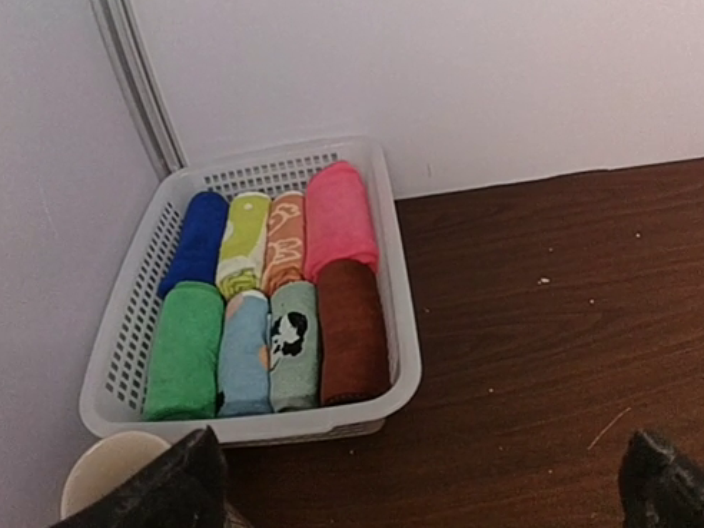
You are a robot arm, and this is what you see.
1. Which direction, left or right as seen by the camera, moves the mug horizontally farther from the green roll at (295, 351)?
left
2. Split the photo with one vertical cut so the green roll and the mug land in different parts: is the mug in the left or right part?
left
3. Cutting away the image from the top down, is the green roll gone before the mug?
yes
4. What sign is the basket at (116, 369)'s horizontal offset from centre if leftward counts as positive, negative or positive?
positive
